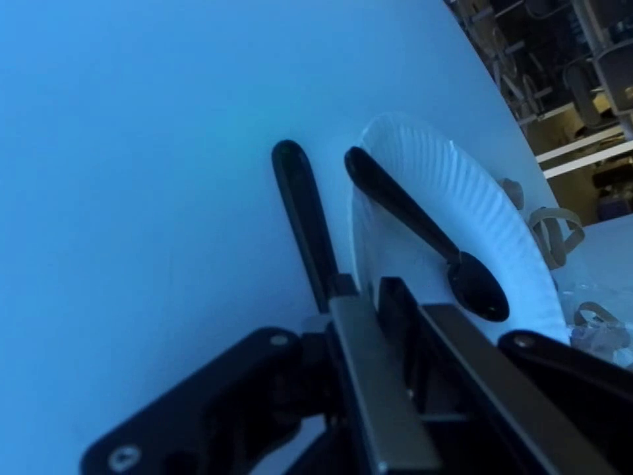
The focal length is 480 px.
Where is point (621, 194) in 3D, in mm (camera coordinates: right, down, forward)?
(3736, -531, 6242)

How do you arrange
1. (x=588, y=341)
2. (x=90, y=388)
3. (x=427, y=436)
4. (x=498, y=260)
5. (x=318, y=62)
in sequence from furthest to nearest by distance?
1. (x=588, y=341)
2. (x=498, y=260)
3. (x=318, y=62)
4. (x=90, y=388)
5. (x=427, y=436)

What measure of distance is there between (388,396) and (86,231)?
81 mm

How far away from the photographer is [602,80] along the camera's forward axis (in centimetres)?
374.3

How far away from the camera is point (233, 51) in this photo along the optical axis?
0.183 m

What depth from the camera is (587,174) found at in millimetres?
6324

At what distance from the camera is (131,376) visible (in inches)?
4.51

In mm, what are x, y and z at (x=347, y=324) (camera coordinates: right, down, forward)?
(8, 23, 127)

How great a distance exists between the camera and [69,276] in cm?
11.0

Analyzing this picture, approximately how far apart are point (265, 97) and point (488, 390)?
5.36 inches

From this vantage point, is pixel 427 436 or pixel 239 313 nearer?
pixel 427 436

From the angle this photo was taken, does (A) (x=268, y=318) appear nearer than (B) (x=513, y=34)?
Yes

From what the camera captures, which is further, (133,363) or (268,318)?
(268,318)

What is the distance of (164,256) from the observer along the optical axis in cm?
13.2

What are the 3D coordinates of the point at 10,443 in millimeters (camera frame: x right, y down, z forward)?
(-61, 41, 92)

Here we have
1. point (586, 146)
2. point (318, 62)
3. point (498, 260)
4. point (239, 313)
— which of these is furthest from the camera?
point (586, 146)

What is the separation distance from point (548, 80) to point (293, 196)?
4782 mm

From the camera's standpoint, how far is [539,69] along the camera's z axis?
438.1 centimetres

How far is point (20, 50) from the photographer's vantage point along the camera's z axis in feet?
0.388

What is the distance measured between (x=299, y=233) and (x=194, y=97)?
0.059 meters

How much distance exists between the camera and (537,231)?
40.4 cm

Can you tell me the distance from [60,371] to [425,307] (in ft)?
0.318
